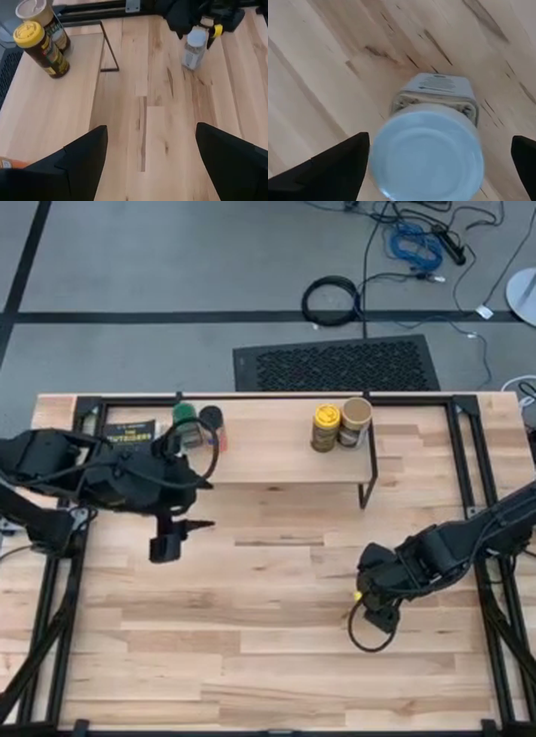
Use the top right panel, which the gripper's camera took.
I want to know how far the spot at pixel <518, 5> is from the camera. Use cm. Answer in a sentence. I'd say 15.1 cm.
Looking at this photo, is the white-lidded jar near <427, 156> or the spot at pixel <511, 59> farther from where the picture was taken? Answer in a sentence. It would be the spot at pixel <511, 59>.
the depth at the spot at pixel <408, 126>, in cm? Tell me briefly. Roughly 7.8 cm.
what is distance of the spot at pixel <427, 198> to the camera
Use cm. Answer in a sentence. It's roughly 8.3 cm from the lens.
